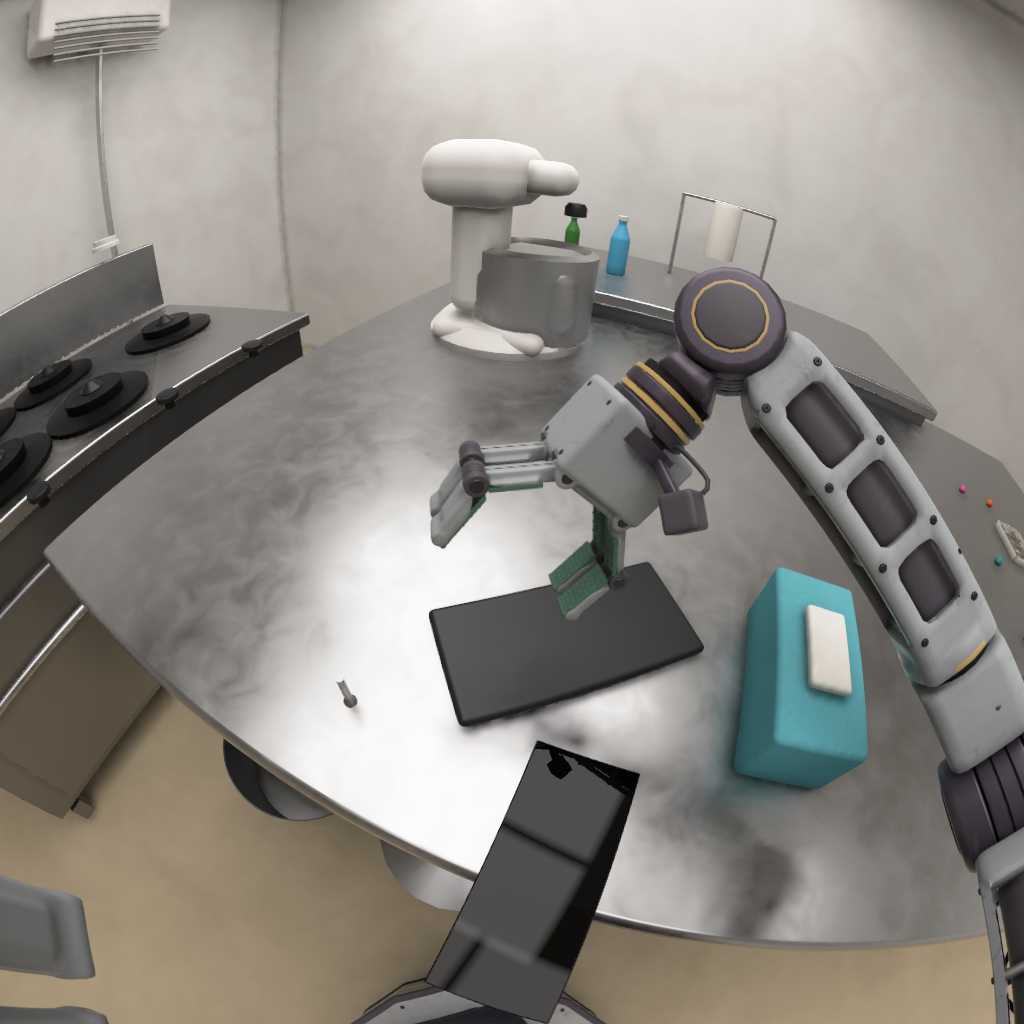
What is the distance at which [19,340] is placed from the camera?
34.44 inches

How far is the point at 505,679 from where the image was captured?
433mm

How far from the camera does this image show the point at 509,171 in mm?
750

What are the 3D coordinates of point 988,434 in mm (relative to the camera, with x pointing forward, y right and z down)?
(1598, 2651, -431)

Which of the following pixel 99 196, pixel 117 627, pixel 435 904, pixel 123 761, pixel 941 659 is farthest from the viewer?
pixel 99 196

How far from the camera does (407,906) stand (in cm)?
82.4

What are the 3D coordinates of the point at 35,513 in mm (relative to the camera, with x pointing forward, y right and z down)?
(622, -1014, 3)

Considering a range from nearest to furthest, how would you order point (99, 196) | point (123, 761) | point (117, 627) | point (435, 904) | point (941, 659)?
point (941, 659)
point (117, 627)
point (435, 904)
point (123, 761)
point (99, 196)

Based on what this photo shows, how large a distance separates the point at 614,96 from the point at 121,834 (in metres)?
3.309

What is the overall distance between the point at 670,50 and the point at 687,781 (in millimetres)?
2510

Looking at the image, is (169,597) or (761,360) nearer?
(761,360)

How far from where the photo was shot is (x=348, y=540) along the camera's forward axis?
0.572 meters

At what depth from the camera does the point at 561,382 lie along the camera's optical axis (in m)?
0.945

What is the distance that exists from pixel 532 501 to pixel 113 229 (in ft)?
8.093

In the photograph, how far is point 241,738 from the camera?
363 mm

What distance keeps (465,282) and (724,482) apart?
2.338 ft

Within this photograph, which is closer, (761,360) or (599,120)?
(761,360)

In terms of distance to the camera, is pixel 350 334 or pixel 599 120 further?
pixel 599 120

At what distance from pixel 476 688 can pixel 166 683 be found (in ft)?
1.136

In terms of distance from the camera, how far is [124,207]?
141.5 centimetres

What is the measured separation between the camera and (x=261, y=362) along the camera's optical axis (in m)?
1.184

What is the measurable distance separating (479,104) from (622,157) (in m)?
0.779

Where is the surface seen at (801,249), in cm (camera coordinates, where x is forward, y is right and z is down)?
(162.2, 133.3, -120.9)
